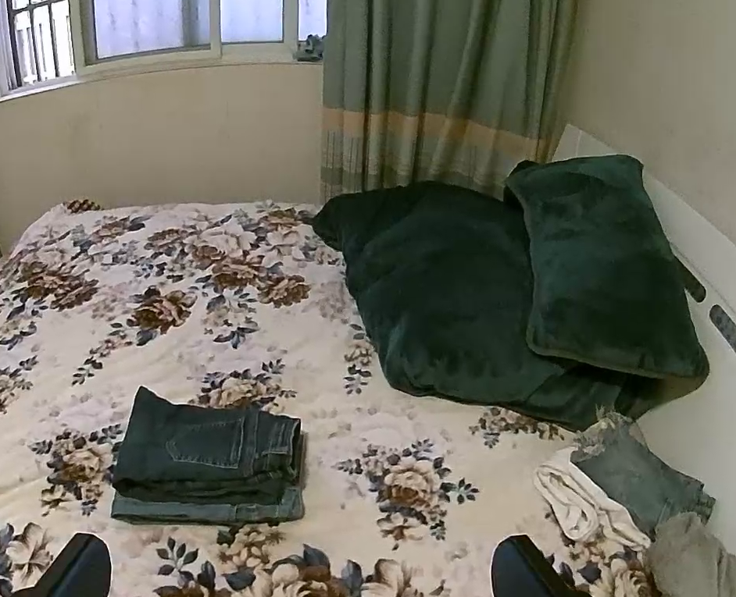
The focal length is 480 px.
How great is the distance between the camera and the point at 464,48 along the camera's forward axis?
1213 millimetres

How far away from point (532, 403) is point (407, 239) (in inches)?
15.38

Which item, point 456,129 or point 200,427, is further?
point 456,129

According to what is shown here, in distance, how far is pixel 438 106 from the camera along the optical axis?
1.332 m

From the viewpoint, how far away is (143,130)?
1.341 m

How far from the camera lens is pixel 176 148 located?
1388 millimetres

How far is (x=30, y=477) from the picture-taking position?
531 mm

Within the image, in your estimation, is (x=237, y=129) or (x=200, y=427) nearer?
(x=200, y=427)

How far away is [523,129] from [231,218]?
879 mm

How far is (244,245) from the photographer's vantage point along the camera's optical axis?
1121 mm

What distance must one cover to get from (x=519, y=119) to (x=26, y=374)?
1.394 metres

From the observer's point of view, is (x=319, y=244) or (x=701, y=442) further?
(x=319, y=244)

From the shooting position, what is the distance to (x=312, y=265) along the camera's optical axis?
1067 mm

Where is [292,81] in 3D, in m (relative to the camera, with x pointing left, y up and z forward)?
(0.198, 0.659, 1.320)

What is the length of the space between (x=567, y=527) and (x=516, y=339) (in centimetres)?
30.2

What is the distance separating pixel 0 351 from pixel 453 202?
99.5cm

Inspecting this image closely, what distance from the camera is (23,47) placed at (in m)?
1.226

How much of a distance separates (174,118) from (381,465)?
1225 mm

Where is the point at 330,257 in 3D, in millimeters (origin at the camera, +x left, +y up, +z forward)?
(86, 96, 1107)

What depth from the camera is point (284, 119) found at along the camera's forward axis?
1.375 m

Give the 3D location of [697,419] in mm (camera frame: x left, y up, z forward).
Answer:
(-581, -168, 670)
